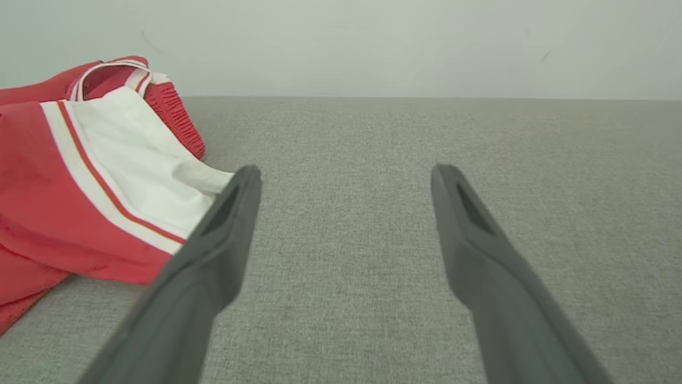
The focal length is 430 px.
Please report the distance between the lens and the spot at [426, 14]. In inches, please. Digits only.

23.1

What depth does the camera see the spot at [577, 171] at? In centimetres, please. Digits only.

33.3

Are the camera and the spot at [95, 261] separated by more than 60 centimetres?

Nope

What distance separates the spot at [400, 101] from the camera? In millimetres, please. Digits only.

464

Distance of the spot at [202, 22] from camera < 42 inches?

Yep

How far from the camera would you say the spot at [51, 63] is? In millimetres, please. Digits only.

662

